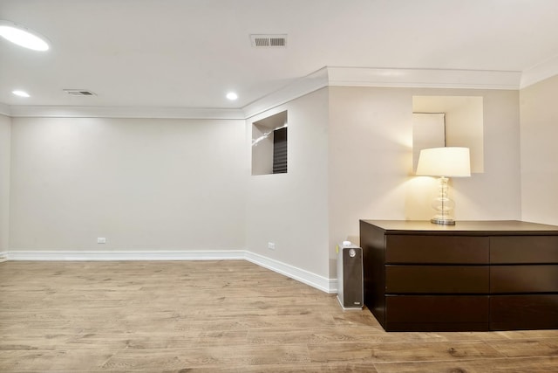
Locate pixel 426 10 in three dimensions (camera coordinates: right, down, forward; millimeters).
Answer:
(1121, -1336, 1725)

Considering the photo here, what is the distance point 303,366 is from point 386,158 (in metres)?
2.23

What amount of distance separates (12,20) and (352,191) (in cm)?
347

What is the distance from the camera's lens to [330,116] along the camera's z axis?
272 cm

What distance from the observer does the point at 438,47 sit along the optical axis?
220cm

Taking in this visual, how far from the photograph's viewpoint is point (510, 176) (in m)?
2.66

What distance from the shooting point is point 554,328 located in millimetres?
1958

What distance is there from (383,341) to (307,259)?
127 centimetres

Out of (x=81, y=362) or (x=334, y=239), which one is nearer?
(x=81, y=362)

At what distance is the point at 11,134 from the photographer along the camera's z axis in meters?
3.93

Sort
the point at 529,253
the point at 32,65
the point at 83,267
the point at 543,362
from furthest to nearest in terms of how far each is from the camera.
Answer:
the point at 83,267 → the point at 32,65 → the point at 529,253 → the point at 543,362

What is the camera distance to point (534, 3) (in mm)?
1649

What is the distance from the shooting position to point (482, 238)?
1.94 m

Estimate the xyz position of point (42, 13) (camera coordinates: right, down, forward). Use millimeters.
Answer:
(-1847, -1347, 1773)

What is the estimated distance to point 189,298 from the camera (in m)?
2.55

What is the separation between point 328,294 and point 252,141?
8.62 ft

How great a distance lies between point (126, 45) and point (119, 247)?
3.26 metres

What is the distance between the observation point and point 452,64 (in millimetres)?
2488

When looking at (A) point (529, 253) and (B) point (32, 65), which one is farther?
(B) point (32, 65)

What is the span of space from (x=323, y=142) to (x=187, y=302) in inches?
93.5

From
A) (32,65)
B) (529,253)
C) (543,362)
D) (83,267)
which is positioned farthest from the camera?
(83,267)

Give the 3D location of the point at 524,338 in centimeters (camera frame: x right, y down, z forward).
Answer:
(201, 124, 186)

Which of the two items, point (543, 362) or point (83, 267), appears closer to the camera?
point (543, 362)
